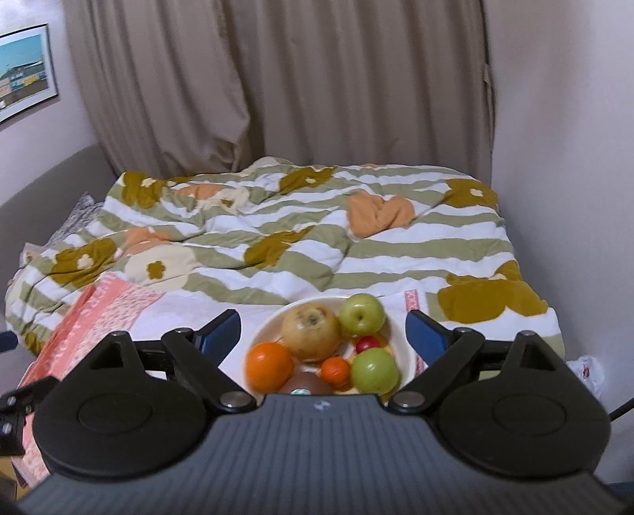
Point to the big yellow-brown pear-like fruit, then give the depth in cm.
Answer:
(311, 331), 32.0 cm

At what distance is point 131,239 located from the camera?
96.3 centimetres

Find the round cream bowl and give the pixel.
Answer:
[400,343]

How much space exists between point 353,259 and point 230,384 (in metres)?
0.75

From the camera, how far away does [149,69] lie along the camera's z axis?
3.661 ft

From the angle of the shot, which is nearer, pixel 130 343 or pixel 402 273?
pixel 130 343

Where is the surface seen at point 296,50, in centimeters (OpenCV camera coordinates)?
(-10.5, -86.6, 112.2)

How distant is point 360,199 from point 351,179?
0.728ft

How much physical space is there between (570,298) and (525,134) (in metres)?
0.56

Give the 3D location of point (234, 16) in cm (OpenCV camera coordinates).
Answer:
(-39.7, -105.6, 102.8)

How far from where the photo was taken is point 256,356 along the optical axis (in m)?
0.30

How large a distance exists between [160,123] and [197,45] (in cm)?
46.7

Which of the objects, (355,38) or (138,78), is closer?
(355,38)

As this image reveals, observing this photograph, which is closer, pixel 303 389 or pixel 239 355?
pixel 303 389

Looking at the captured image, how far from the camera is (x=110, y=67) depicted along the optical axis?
1.11 meters

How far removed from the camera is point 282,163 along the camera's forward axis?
1371 mm

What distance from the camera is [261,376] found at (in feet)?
0.95

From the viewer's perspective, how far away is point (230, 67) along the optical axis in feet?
3.58

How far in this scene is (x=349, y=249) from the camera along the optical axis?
33.06 inches
